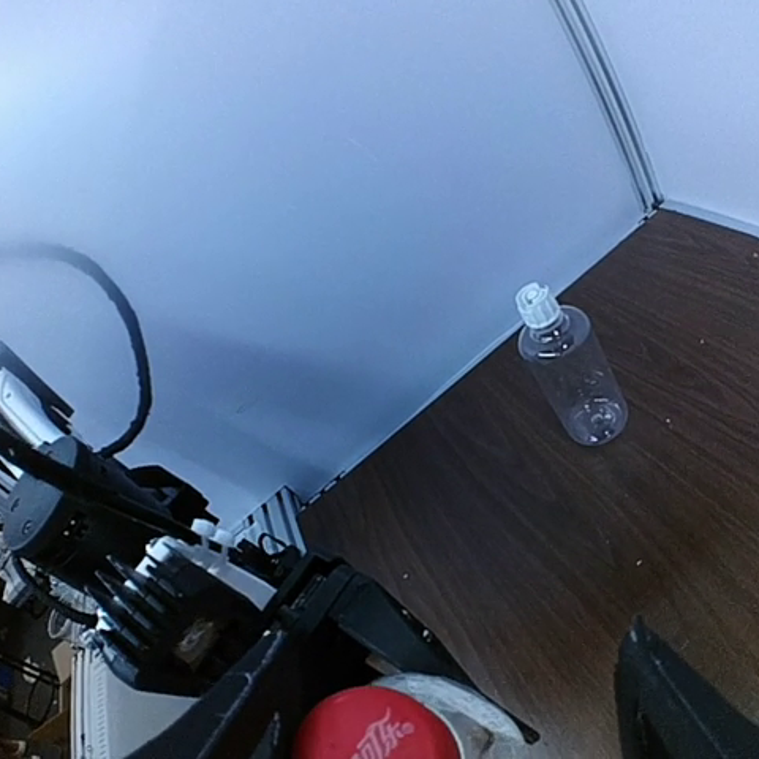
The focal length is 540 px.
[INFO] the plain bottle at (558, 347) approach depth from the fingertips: 36.2 cm
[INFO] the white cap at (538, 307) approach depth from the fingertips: 36.1 cm
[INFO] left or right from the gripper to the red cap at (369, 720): left
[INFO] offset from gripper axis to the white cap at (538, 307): right by 7.1 cm and down by 3.6 cm
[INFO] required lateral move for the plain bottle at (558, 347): right
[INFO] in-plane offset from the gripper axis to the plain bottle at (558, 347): right by 9.1 cm and down by 7.1 cm
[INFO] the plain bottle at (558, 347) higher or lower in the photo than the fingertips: higher
